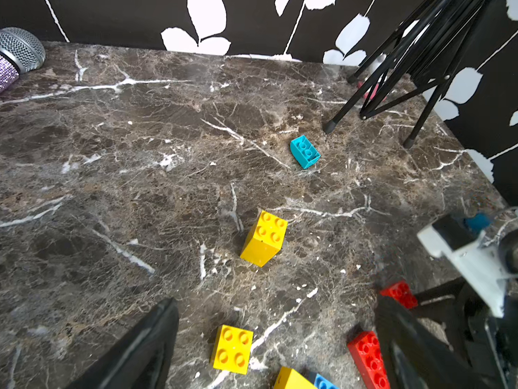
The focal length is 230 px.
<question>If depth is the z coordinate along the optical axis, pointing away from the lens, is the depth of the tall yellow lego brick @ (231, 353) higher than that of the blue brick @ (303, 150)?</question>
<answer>no</answer>
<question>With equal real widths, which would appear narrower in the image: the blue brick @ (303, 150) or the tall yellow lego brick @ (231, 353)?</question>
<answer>the blue brick</answer>
